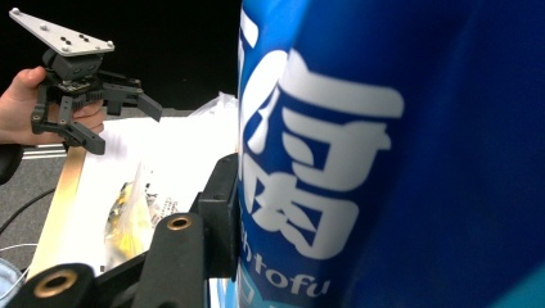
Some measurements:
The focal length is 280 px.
### Let me know the depth of the surface at (37,155). Roughly is fine. Use a full sentence.
The camera is separated from the surface at (37,155) by 113 centimeters.

### Which is closer to the camera if you compare the surface at (167,208) and the surface at (153,130)? Use a full sentence.
The nearer to the camera, of the surface at (167,208) and the surface at (153,130), is the surface at (167,208).

### How far away from the viewer does the surface at (43,116) sit? Roughly is fine. Use a full sentence.
From the viewpoint of this photo, the surface at (43,116) is 29 centimeters away.

